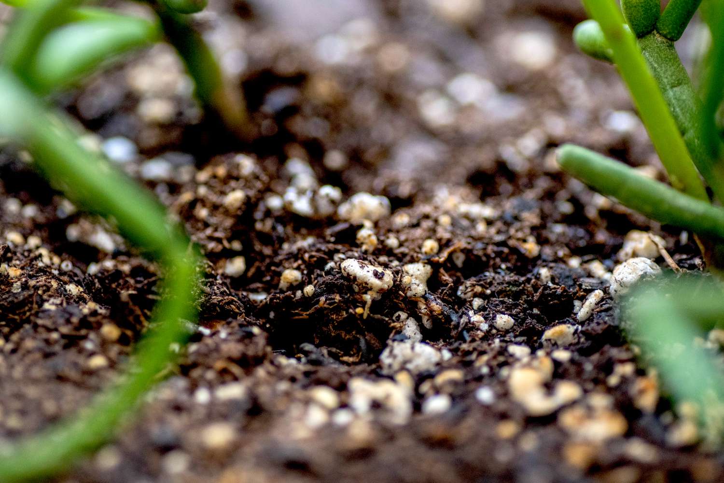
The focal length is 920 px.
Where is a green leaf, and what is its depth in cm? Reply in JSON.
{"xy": [86, 49], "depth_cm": 7.7}
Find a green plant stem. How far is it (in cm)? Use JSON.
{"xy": [206, 72], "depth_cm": 8.7}
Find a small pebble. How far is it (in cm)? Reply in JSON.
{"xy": [364, 208], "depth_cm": 8.3}
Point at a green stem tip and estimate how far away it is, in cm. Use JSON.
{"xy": [592, 40], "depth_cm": 7.0}
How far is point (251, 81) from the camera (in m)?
0.098
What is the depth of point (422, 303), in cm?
7.3
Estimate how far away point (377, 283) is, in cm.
7.2
